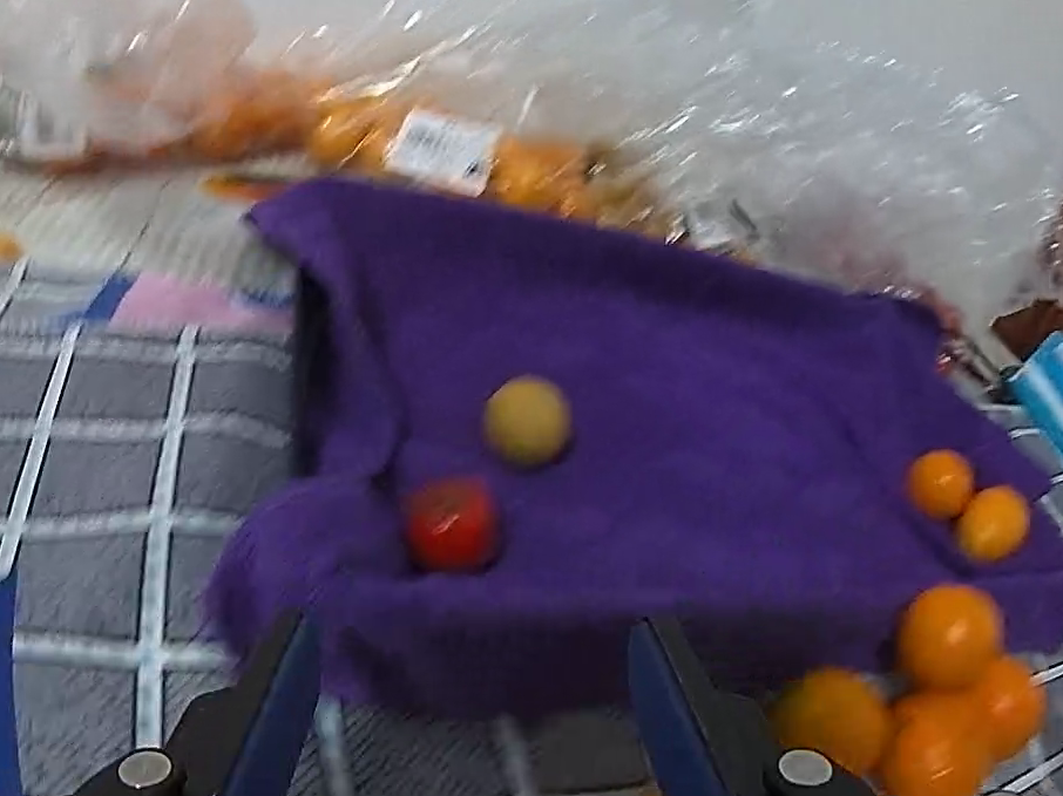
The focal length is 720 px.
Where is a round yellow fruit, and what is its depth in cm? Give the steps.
Pixel: (528, 417)
Endpoints: (527, 376), (527, 467)
Apparent span = 467 - 376 = 91 px
Actual span ≈ 2.8 cm
Depth = focal length × actual span / apparent span = 720 × 2.8 / 91 = 22.2 cm
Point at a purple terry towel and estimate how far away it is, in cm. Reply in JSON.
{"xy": [756, 417], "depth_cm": 29.8}
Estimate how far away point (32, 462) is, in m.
0.179
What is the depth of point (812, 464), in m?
0.284
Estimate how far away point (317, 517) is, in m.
0.149
